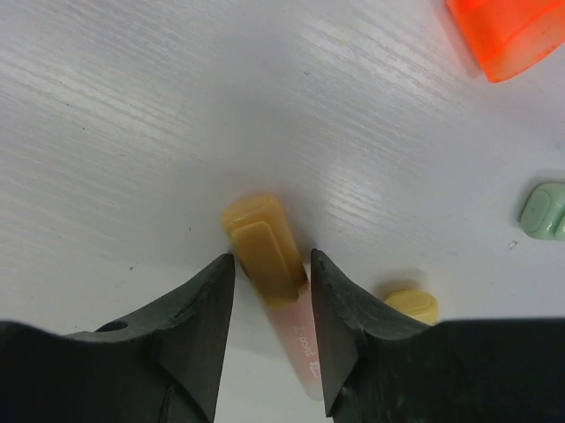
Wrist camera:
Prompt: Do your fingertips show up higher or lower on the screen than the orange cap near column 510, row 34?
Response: Lower

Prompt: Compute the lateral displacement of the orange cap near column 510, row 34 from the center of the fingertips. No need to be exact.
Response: Right 0.07m

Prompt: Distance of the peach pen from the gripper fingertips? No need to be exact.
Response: 0.03m

